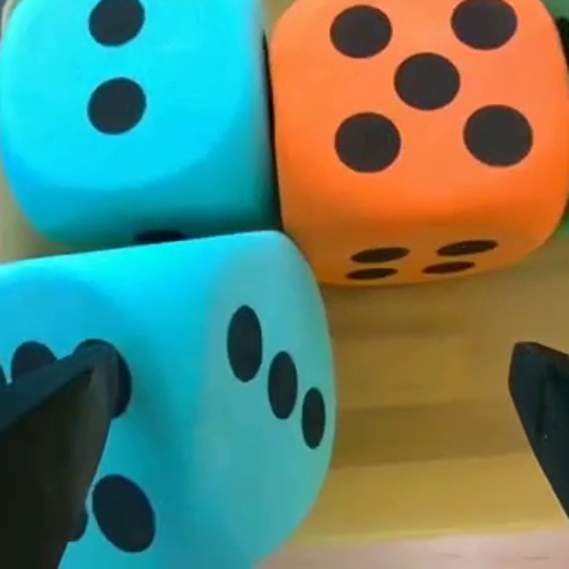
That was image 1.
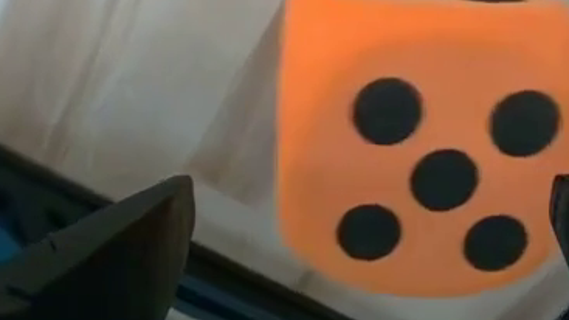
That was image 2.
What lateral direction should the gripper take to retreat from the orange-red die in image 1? left
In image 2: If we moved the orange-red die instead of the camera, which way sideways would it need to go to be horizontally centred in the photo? left
